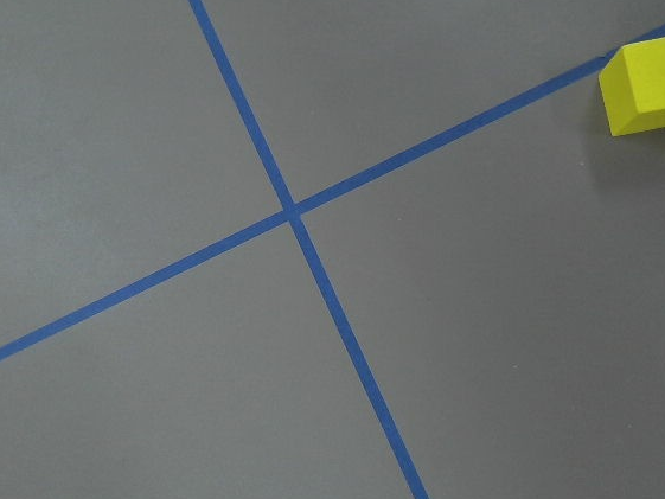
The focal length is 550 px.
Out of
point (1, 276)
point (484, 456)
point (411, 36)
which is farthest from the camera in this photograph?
point (1, 276)

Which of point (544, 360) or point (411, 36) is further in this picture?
point (411, 36)

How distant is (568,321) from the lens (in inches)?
16.03

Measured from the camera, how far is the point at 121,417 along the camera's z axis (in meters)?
0.448

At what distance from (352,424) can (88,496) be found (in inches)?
8.89

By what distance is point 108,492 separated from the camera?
0.444m

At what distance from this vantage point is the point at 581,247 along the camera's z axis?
411mm

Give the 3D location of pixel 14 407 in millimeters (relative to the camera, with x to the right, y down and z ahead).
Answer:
(-267, 133, 462)

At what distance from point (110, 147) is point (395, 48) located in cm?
25.2

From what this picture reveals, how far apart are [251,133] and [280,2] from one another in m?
0.112

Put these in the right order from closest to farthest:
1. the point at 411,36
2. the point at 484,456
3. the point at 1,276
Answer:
the point at 484,456
the point at 411,36
the point at 1,276

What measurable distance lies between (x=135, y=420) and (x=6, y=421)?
11.6 cm

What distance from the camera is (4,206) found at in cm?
48.0

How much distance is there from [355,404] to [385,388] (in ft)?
0.089

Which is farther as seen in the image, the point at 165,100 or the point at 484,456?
the point at 165,100

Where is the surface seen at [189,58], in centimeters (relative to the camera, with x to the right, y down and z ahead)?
(-12.1, -16.1, 46.9)

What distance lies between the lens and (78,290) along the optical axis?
1.520 ft

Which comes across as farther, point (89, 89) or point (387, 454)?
point (89, 89)

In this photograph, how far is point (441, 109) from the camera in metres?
0.435

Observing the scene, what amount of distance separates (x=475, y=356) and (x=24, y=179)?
40.6 centimetres

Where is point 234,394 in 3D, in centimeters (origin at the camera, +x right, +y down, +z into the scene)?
(-7.8, 11.5, 43.7)

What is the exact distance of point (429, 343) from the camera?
0.420 meters

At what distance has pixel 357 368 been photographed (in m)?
0.426
